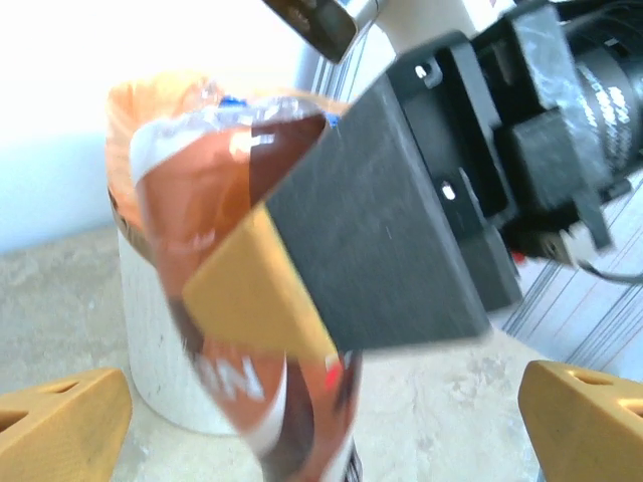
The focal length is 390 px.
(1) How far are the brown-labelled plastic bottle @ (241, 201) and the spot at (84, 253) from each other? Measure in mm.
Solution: 592 mm
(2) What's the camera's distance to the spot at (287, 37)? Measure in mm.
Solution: 790 mm
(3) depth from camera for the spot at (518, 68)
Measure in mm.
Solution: 82 mm
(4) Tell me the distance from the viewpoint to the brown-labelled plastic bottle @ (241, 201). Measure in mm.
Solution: 97 mm
